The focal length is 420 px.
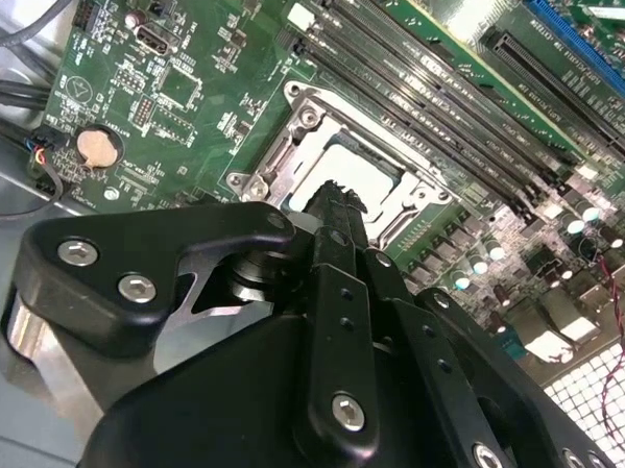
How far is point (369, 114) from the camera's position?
0.20 metres

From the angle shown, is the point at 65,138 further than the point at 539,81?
Yes

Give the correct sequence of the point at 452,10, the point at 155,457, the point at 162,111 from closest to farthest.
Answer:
the point at 155,457, the point at 452,10, the point at 162,111

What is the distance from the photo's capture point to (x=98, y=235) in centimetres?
7.6

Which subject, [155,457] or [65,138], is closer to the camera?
[155,457]

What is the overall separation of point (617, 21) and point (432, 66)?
2.62 inches

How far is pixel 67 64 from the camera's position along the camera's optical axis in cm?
18.7

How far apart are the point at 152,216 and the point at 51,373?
3.5 centimetres

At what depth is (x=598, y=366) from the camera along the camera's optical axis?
0.729 feet

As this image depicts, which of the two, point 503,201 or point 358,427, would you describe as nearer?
point 358,427

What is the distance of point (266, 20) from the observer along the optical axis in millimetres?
176

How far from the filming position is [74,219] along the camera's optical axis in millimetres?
76

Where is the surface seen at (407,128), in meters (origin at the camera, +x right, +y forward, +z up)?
(0.045, 0.195, 0.050)

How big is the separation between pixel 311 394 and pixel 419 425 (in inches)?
0.95

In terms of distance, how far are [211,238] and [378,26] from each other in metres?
0.13

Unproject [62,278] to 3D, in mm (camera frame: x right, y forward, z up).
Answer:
(-39, 64, -7)

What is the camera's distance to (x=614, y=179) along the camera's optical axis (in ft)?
0.69

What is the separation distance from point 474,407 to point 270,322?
0.135ft

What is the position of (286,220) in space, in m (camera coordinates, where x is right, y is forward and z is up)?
(-0.007, 0.116, 0.004)

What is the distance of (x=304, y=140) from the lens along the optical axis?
19.6 cm

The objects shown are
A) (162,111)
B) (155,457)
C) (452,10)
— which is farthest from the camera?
(162,111)

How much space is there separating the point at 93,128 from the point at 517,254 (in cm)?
23.5

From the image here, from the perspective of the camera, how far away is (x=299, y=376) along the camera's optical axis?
2.74 inches
